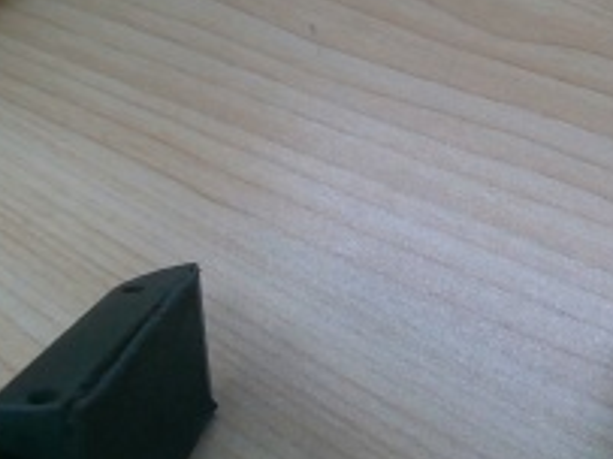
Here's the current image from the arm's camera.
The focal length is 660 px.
- Now determine: the surface at (581, 306) or the surface at (312, 98), which is farther from the camera? Answer in a sentence.
- When the surface at (581, 306) and the surface at (312, 98) are compared by camera distance, the farther is the surface at (312, 98).
- Now determine: the surface at (203, 415) or the surface at (291, 224), which is farther from the camera? Answer in a sentence.
- When the surface at (203, 415) and the surface at (291, 224) are compared by camera distance, the farther is the surface at (291, 224).
- Estimate depth: the surface at (303, 294). Answer in a sentence.
- In this image, the depth of the surface at (303, 294) is roughly 114 millimeters.
- How far is the surface at (10, 369) away from the surface at (312, 98)? Answer in a sentence.
- The distance of the surface at (10, 369) from the surface at (312, 98) is about 75 millimeters.
- Say the depth of the surface at (10, 369). Answer in a sentence.
- Seen from the camera, the surface at (10, 369) lies at a depth of 112 millimeters.
- How much distance separates the camera from the surface at (315, 300)? Answer in a sentence.
- The estimated depth of the surface at (315, 300) from the camera is 114 millimeters.
